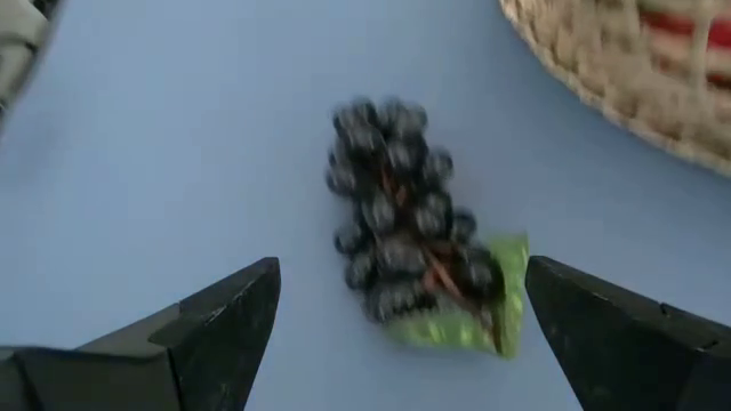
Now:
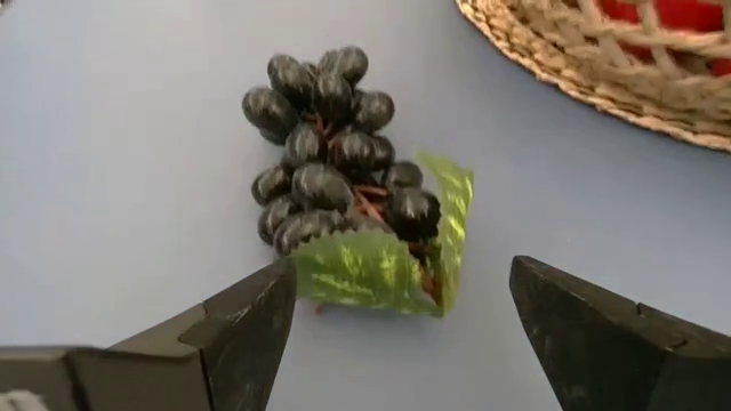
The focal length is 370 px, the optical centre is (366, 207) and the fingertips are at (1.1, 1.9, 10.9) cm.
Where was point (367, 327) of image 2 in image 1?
[432, 361]
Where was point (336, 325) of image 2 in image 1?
[402, 358]
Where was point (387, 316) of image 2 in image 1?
[453, 354]
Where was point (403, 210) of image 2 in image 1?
[469, 276]
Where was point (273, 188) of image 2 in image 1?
[352, 241]
